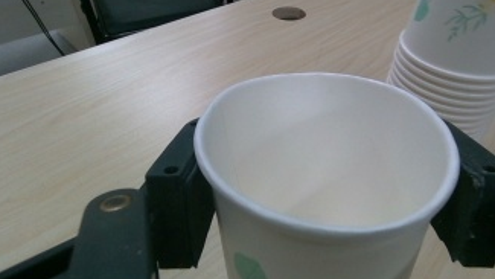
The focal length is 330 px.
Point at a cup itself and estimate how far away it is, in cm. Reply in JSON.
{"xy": [326, 151], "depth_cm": 11.5}
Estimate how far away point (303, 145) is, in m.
0.114
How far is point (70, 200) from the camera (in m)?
0.227
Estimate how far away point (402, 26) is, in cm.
45.7
